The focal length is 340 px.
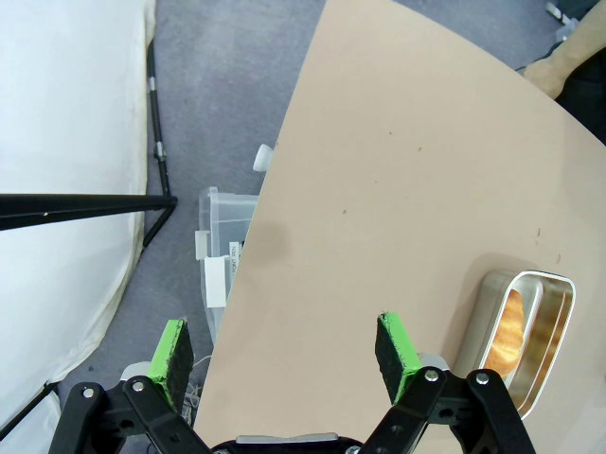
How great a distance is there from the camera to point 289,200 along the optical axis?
0.294 meters

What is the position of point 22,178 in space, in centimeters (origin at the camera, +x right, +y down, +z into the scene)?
(-58.5, -11.1, 53.9)

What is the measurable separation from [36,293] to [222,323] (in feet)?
2.461

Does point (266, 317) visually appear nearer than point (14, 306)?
Yes

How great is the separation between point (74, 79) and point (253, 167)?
645mm

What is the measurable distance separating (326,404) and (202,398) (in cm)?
12.6

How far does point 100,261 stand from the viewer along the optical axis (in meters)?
0.957

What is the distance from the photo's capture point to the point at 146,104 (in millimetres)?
1048

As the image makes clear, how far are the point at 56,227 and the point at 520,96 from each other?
38.34 inches

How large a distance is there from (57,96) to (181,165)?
535mm

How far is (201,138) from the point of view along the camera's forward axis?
1.106 metres

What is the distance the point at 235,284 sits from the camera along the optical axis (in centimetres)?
29.6

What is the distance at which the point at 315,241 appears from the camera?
0.990 feet

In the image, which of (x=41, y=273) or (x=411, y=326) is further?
(x=41, y=273)

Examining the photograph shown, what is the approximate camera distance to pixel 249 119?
3.674 feet

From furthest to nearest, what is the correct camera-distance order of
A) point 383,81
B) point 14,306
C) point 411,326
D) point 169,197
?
point 169,197 → point 14,306 → point 411,326 → point 383,81

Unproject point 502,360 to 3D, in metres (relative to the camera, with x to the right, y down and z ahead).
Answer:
(0.205, 0.133, 0.295)

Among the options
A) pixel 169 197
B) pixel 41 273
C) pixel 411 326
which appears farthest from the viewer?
pixel 169 197

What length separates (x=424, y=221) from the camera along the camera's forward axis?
315 millimetres

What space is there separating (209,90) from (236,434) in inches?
42.30

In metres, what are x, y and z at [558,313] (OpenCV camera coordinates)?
(0.291, 0.093, 0.308)

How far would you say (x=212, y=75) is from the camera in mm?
1082

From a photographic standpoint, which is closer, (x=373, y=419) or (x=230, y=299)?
(x=230, y=299)
